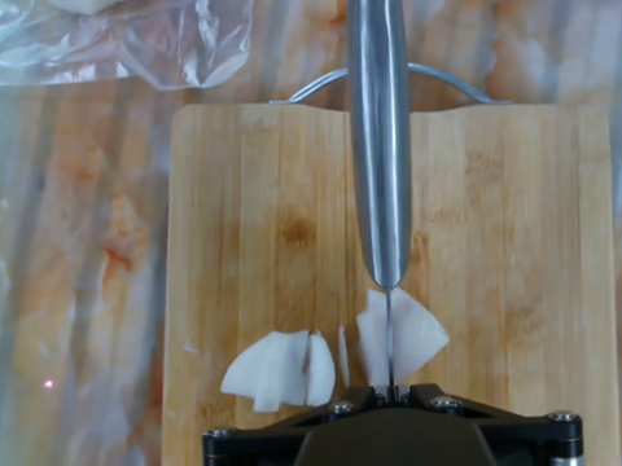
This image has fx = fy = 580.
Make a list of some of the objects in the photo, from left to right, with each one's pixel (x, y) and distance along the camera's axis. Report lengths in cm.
- white onion piece: [270, 372], 29.3 cm
- white onion piece: [320, 374], 29.2 cm
- white onion piece: [417, 335], 29.4 cm
- wooden cutting board: [512, 245], 30.8 cm

